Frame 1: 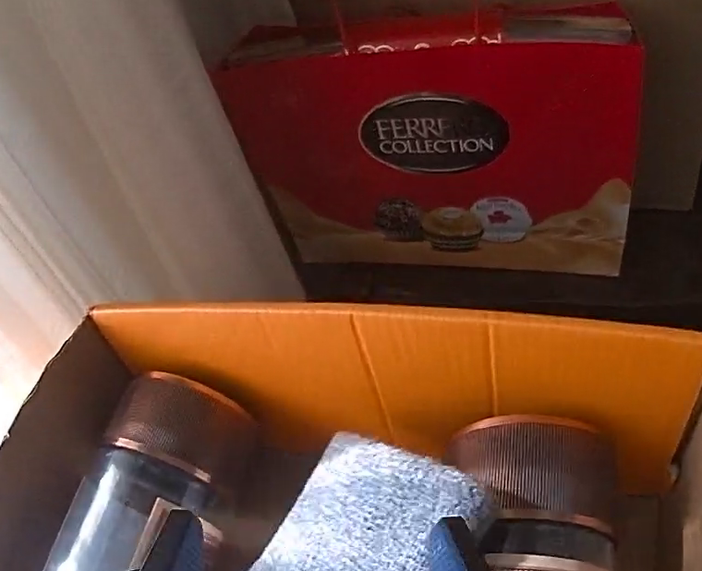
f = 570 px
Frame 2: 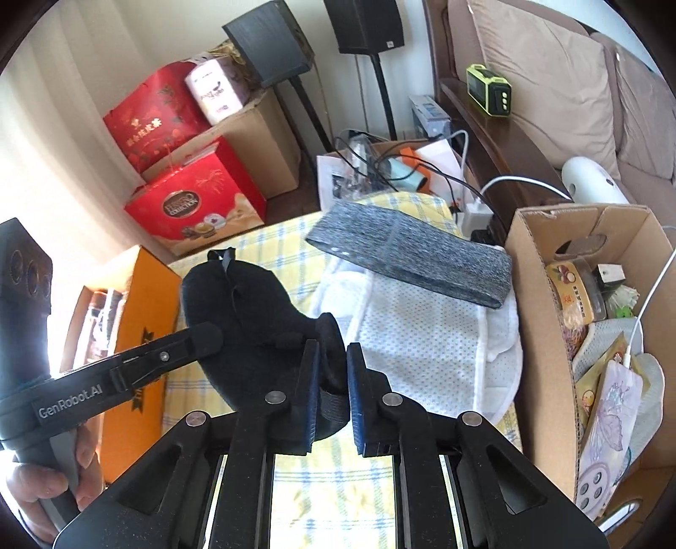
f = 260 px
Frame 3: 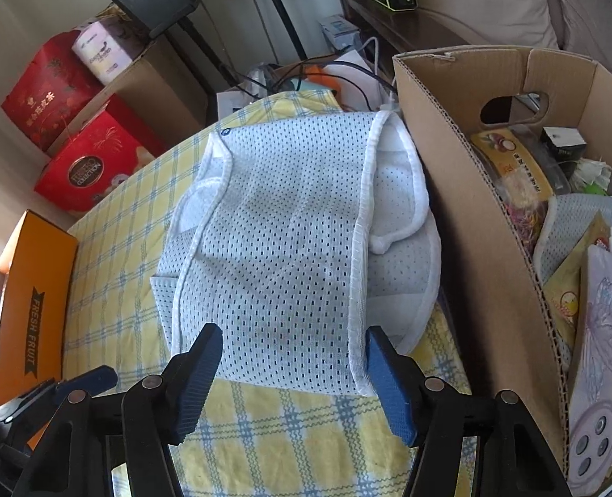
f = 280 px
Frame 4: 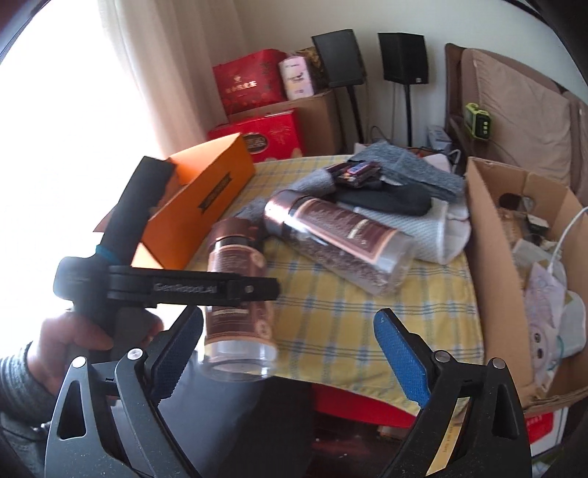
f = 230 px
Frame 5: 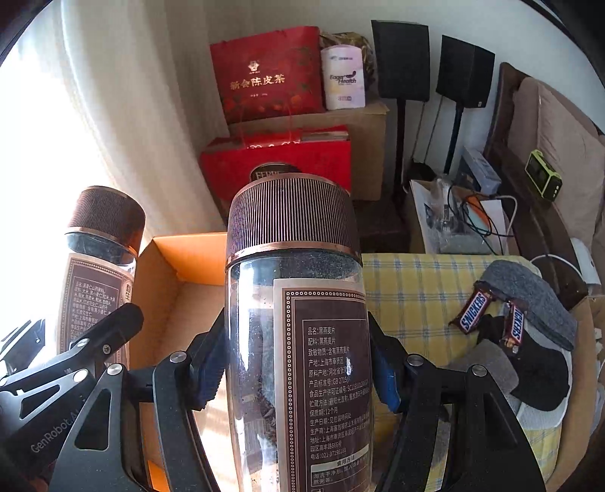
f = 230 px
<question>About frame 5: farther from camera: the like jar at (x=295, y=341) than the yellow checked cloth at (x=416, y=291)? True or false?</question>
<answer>False.</answer>
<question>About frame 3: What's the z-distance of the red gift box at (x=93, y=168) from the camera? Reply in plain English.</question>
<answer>The image puts the red gift box at (x=93, y=168) at a depth of 18.4 inches.</answer>
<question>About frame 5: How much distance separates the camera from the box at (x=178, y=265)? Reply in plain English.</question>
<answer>The estimated depth of the box at (x=178, y=265) from the camera is 11.1 inches.</answer>
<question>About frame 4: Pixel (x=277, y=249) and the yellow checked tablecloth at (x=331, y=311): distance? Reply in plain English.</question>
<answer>Taking depth into account, pixel (x=277, y=249) and the yellow checked tablecloth at (x=331, y=311) are 4.5 inches apart.</answer>
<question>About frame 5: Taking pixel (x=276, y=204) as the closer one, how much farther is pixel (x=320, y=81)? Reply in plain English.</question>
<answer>The distance from the camera to pixel (x=320, y=81) minus the distance to pixel (x=276, y=204) comes out to 12.2 inches.</answer>
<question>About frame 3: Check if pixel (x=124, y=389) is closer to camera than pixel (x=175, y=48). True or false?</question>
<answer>True.</answer>
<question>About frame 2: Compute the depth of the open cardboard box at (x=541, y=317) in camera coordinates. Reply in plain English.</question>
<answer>The camera is separated from the open cardboard box at (x=541, y=317) by 5.9 inches.</answer>
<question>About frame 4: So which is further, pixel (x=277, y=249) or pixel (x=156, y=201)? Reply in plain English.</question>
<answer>Comparing how far pixel (x=277, y=249) and pixel (x=156, y=201) are from the camera, the farther is pixel (x=277, y=249).</answer>
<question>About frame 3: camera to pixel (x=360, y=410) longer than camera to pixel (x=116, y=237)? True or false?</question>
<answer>False.</answer>
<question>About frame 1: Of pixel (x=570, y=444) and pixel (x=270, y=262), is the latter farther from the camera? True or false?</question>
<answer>True.</answer>
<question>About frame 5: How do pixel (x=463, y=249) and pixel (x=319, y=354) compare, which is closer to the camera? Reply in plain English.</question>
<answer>Weighing pixel (x=463, y=249) against pixel (x=319, y=354) for camera distance, the nearer is pixel (x=319, y=354).</answer>
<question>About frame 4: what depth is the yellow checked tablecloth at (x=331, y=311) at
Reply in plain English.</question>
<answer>Measured from the camera, the yellow checked tablecloth at (x=331, y=311) is 8.4 inches away.</answer>
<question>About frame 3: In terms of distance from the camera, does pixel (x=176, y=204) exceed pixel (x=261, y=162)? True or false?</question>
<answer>True.</answer>
